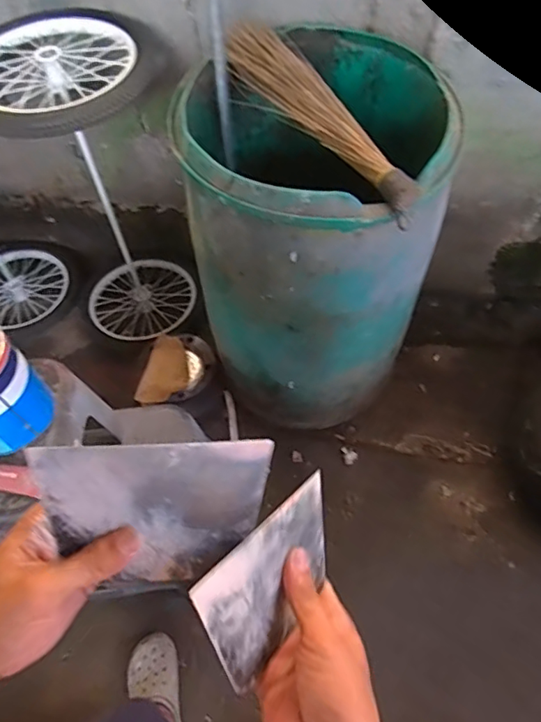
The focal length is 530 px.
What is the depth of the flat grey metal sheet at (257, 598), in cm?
38.1
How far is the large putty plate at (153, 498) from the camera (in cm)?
34.2
